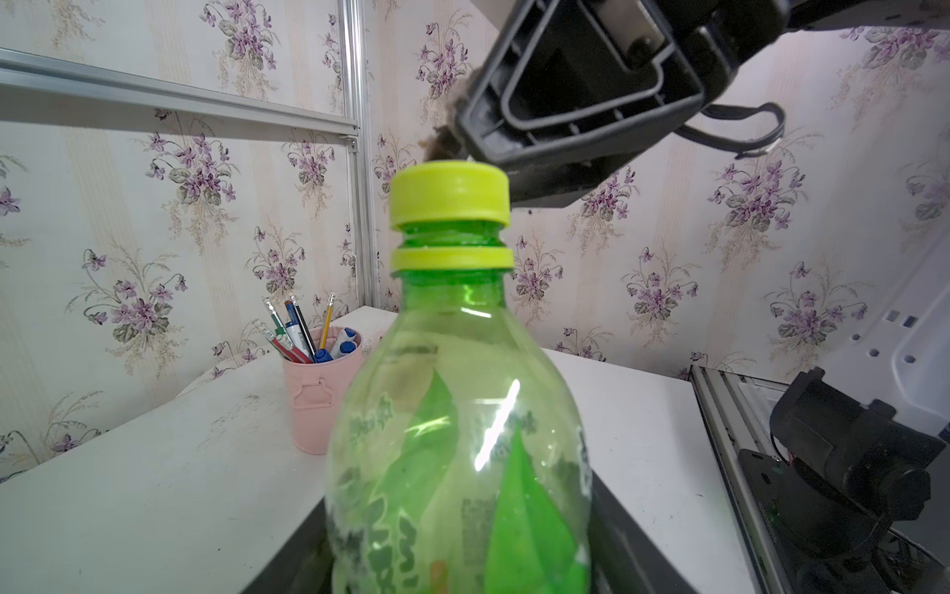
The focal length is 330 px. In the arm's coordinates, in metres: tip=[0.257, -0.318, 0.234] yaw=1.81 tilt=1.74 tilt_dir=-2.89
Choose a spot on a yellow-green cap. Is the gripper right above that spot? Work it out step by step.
Yellow-green cap: pixel (450, 192)
Where the gripper would land: (469, 481)
Offset right in the image ~ -0.007 m
Offset up in the image ~ -0.001 m
Image right, in the arm's axes = (cos(yaw), sin(yaw)) = (cos(1.81), sin(1.81)) = (-0.237, 0.972)
Image up, in the arm's axes = (-sin(yaw), cos(yaw)) = (-0.972, -0.237)
Move = offset right * image right + offset up * image up = -0.007 * (-0.237, 0.972) + (-0.001) * (-0.972, -0.237) = (0.003, -0.007) m
New position = tip + move = (0.257, -0.318) + (0.003, -0.007) = (0.260, -0.325) m
Length of the move = sqrt(0.003**2 + (-0.007)**2) = 0.008 m
Lined up (within 0.02 m)? 0.008 < 0.02, so yes
